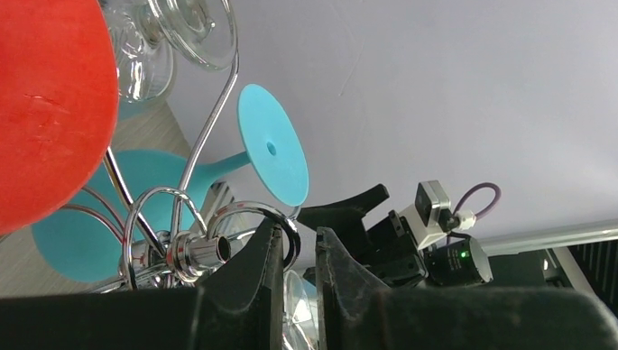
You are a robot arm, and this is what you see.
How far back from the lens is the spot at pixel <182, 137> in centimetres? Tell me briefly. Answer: I'd estimate 75.8 centimeters.
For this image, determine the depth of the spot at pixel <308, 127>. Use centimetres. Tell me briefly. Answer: Approximately 77.7 centimeters.
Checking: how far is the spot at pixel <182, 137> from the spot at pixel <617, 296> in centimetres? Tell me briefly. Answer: Around 373.1 centimeters.
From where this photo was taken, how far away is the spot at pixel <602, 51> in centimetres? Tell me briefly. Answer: Maybe 64.6 centimeters.
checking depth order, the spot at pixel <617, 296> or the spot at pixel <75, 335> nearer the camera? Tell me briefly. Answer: The spot at pixel <75, 335> is nearer.
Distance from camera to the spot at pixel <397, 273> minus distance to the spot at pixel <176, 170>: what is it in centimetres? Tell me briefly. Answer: Approximately 17.1 centimeters.
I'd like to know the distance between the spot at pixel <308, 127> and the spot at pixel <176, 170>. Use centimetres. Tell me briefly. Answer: 53.7 centimeters or so.
